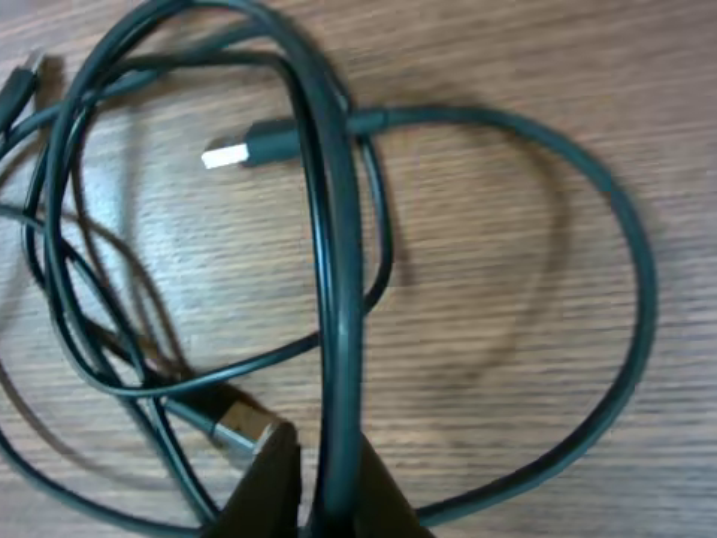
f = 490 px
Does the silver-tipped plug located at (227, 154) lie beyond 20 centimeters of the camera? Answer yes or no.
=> No.
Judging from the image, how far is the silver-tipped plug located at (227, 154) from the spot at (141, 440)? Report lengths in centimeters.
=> 9.3 centimeters.
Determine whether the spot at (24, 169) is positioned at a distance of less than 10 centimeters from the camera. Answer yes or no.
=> No.
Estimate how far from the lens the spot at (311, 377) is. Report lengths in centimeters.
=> 13.9 centimeters.
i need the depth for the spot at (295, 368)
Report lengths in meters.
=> 0.140 meters.
